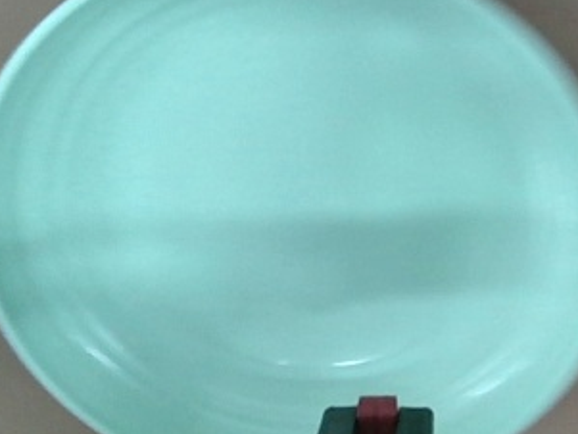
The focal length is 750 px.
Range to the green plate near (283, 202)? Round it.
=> ~25 cm
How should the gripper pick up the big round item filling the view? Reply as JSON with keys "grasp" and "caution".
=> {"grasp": "pinch the rim from the side", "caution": "keep it level and don't squeeze hard, the surface looks smooth and slippery"}
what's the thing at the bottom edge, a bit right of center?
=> dark gripper tip with red block
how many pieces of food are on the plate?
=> There are none, the plate is empty.
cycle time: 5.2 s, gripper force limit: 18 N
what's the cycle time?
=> The cycle time is 5.2 s.
